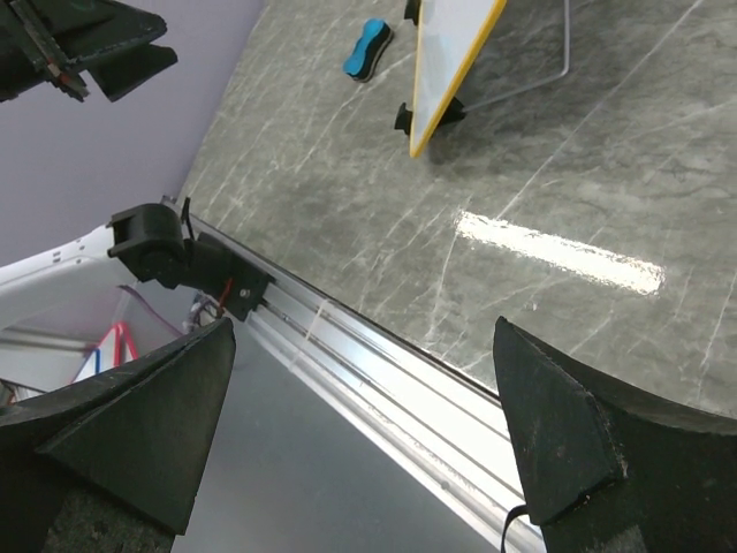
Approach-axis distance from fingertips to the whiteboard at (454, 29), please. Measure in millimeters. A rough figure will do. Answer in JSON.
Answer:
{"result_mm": 288}
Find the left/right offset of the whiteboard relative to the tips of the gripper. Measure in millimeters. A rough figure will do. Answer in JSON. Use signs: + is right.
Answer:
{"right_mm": 62}
